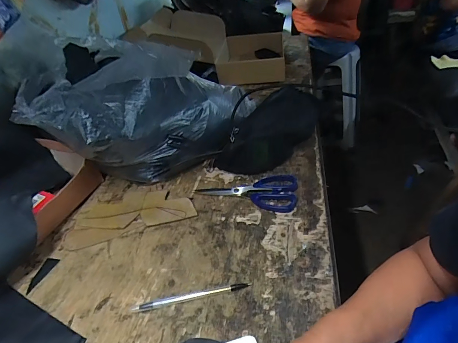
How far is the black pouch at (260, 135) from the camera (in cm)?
64.2
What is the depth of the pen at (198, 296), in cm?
40.0
